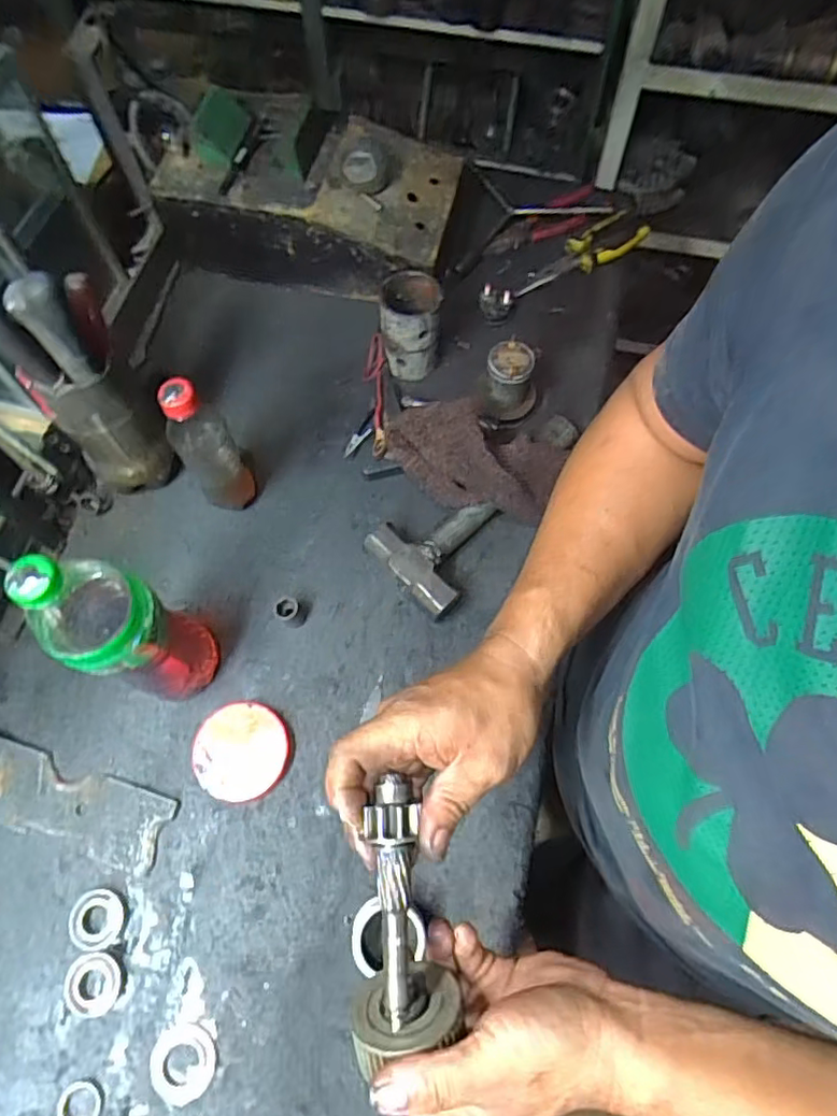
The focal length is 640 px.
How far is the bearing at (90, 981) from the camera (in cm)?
54.3
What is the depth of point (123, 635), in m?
0.49
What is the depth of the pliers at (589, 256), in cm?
83.1
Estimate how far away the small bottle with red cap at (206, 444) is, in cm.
63.6
